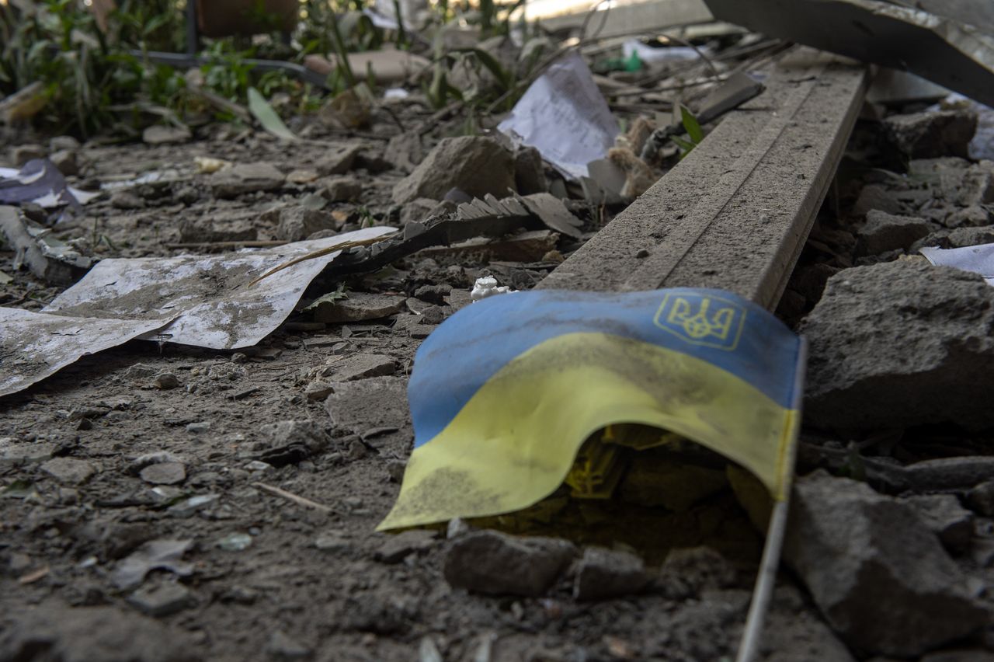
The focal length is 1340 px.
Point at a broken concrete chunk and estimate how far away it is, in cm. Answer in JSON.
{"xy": [877, 569], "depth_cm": 52.7}
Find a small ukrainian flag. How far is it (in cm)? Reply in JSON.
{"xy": [585, 387], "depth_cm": 58.3}
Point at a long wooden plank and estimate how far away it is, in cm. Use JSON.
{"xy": [735, 192], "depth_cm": 83.5}
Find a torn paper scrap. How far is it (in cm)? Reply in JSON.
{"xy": [203, 290], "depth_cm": 90.2}
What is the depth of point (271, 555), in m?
0.600
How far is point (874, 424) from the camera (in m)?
0.661
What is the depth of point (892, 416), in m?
0.658
